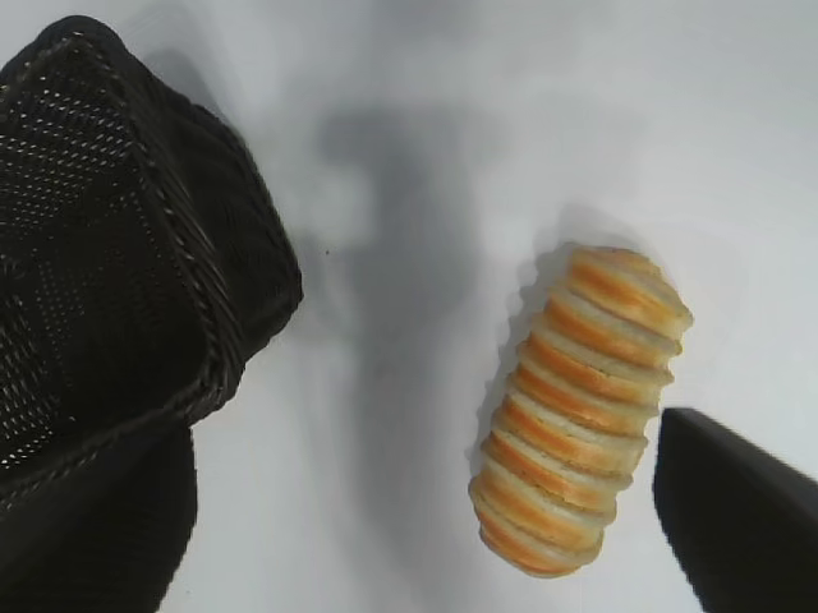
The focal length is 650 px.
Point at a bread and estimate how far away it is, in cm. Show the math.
Pixel: (582, 408)
Endpoints: (514, 565), (639, 254)
Size in the image = √((639 - 514)² + (565 - 254)²) = 335 px
True size ≈ 13.8 cm
Depth = focal length · true size / size in the image = 650 · 13.8 / 335 = 26.8 cm
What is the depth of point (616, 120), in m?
0.292
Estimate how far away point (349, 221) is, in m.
0.349
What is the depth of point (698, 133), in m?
0.278
